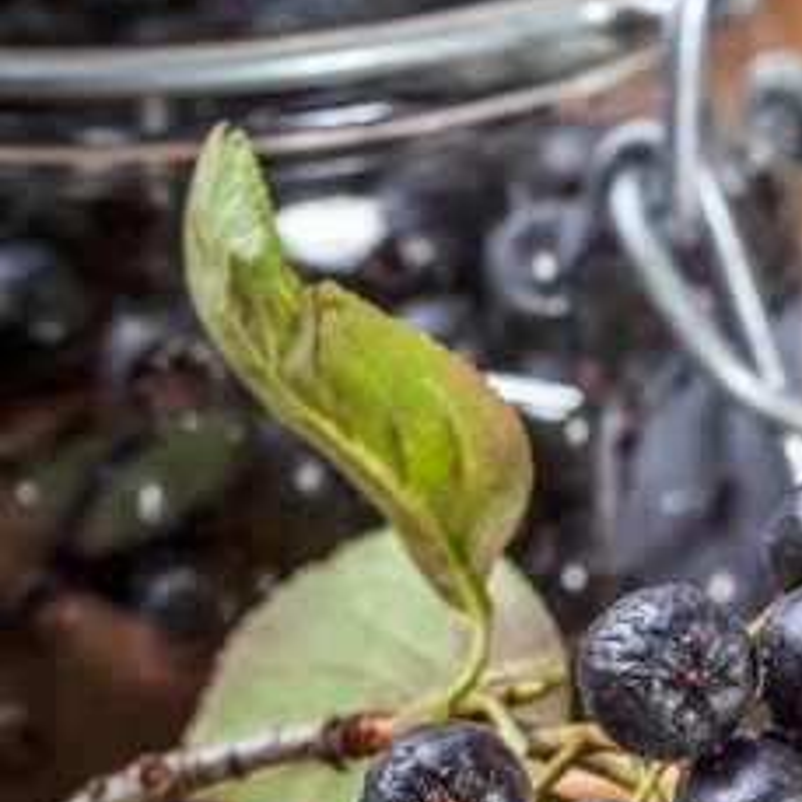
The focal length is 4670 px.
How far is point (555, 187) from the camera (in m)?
0.353
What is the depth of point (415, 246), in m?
0.347
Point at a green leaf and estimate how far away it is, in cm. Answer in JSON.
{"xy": [355, 383], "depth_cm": 28.0}
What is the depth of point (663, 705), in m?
0.246
